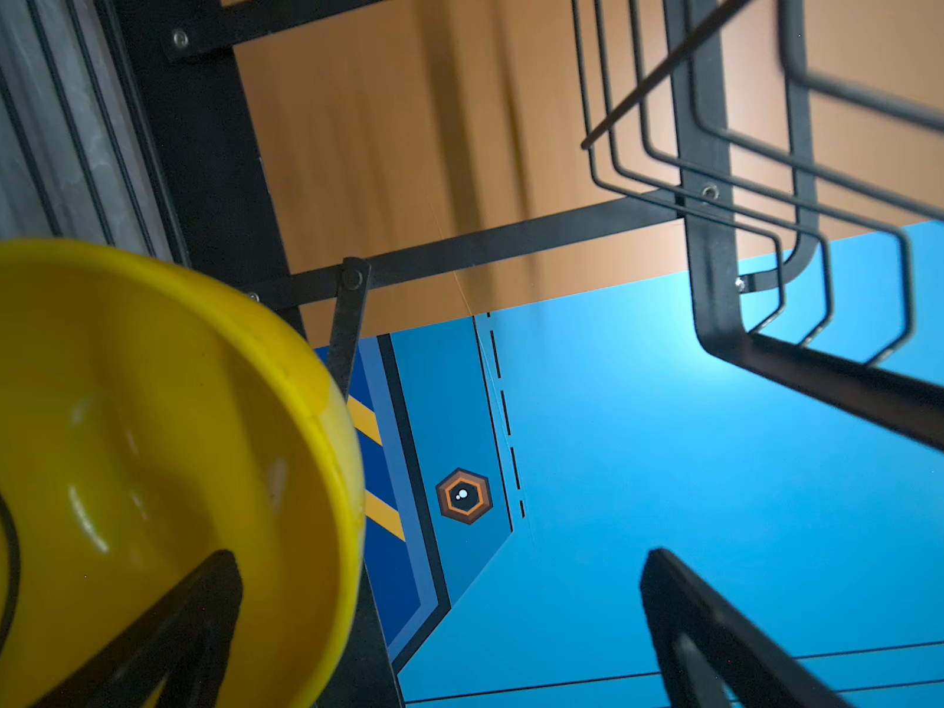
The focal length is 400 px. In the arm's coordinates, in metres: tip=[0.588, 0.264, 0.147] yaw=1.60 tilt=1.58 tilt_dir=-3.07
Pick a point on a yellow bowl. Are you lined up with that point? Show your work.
Yellow bowl: at (144, 409)
Where the gripper would land if lowered straight down: (70, 634)
Gap right in the picture ~ -0.041 m, ignoring height (the point only appears right of the landing spot because of the viewpoint)
Gap up in the picture ~ 0.030 m
Picture right, in the arm's axes = (cos(yaw), sin(yaw)) = (cos(1.60), sin(1.60)) = (-0.029, 1.000)
Picture up, in the arm's axes = (-sin(yaw), cos(yaw)) = (-1.000, -0.029)
Move = gap right * picture right + gap up * picture up = -0.041 * (-0.029, 1.000) + 0.030 * (-1.000, -0.029) = (-0.029, -0.042) m
Target = tip + move = (0.588, 0.264) + (-0.029, -0.042) = (0.559, 0.222) m
Distance to move = sqrt((-0.029)**2 + (-0.042)**2) = 0.051 m
Lined up (within 0.02 m)? 0.051 >= 0.02, so no
